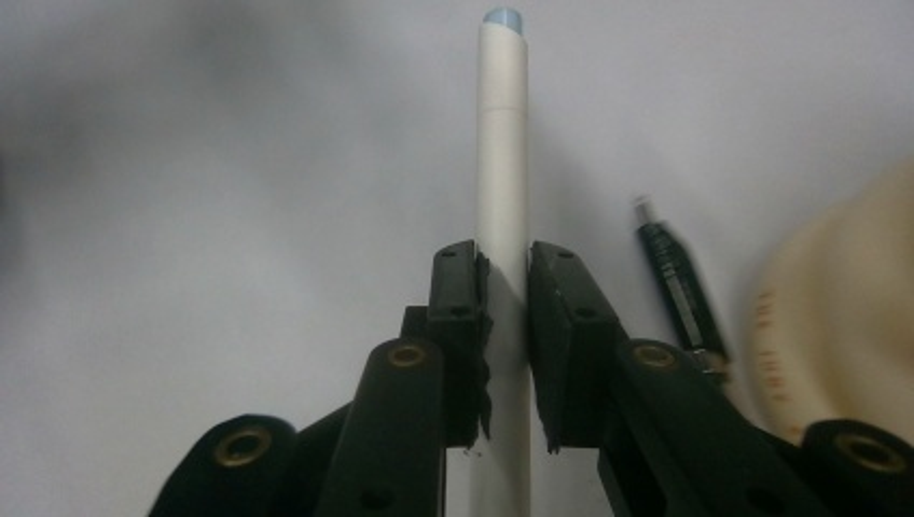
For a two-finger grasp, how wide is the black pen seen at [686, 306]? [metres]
0.012 metres or so.
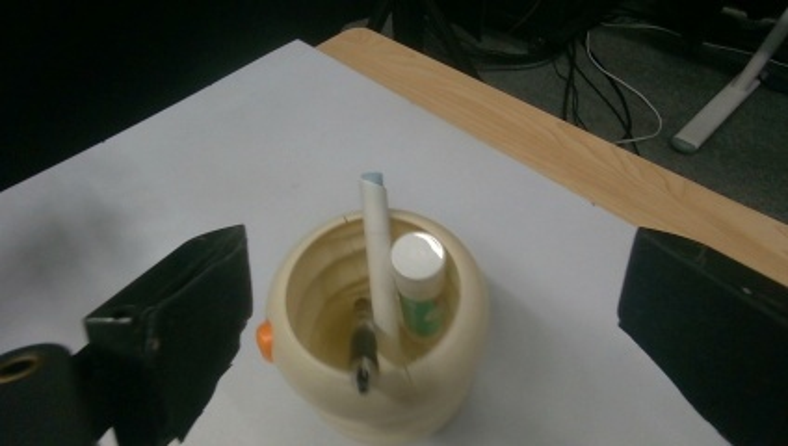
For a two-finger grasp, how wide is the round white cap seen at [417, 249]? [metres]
0.024 metres or so.
